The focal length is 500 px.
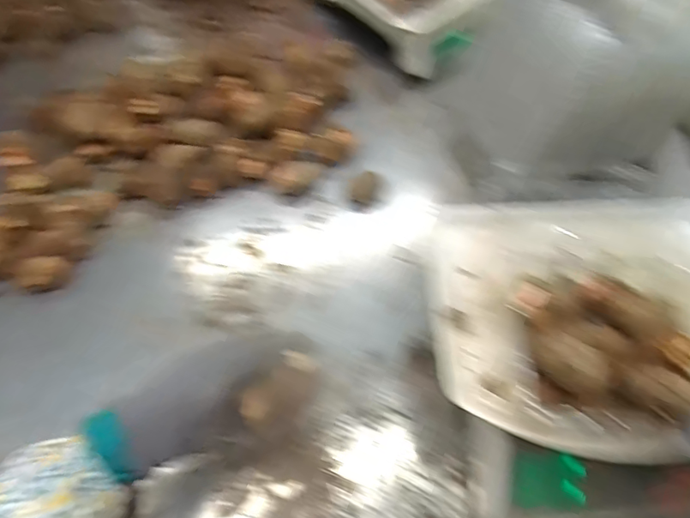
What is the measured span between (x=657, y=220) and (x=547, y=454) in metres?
0.271

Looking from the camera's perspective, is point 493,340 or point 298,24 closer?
point 493,340

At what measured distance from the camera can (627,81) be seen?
1.840 feet

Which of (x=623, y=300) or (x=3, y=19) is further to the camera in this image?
(x=3, y=19)

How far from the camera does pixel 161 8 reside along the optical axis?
36.76 inches

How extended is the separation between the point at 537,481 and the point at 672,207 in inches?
12.57

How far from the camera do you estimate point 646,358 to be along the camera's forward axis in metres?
0.382

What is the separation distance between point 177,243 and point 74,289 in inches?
5.02

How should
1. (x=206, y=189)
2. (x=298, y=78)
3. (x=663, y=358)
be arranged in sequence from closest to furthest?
(x=663, y=358) < (x=206, y=189) < (x=298, y=78)

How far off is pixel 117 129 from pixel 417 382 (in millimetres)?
496

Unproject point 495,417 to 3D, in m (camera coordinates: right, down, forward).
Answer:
(0.128, 0.135, 0.426)

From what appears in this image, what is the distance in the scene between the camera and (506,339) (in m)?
0.441

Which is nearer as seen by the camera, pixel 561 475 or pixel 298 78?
pixel 561 475

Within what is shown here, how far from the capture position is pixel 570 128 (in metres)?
0.578

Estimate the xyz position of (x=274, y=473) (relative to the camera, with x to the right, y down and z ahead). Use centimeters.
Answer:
(-7.0, 21.5, 50.0)

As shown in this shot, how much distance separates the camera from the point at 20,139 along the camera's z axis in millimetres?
683

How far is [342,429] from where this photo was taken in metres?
0.515

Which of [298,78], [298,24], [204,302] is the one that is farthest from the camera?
[298,24]

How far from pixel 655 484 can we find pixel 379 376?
275mm

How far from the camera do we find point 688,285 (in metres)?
0.489

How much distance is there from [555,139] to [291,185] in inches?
13.06

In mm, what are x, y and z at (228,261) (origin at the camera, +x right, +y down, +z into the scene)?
(-141, 3, 608)

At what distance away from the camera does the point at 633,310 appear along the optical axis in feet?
1.313
